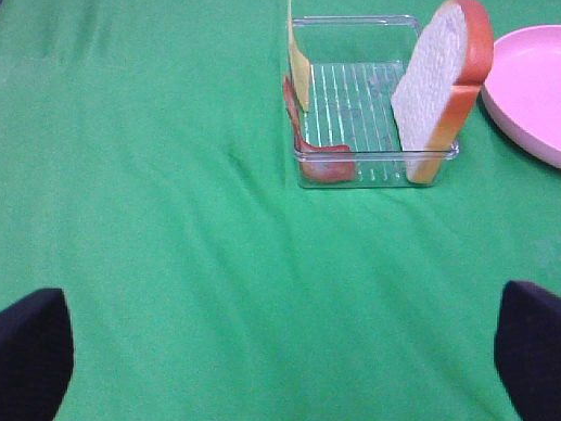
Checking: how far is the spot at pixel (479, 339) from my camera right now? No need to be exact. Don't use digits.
Three hundred eighty millimetres.
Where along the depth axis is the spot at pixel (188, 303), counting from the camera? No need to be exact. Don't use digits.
Three hundred ninety-two millimetres.
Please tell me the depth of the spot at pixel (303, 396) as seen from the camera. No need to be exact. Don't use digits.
Three hundred fifty-five millimetres.
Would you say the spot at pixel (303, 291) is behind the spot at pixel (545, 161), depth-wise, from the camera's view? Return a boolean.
False
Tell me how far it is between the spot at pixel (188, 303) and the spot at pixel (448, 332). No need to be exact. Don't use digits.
One hundred eighty-six millimetres.
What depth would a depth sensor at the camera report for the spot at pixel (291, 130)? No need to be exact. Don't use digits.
Four hundred ninety-nine millimetres.
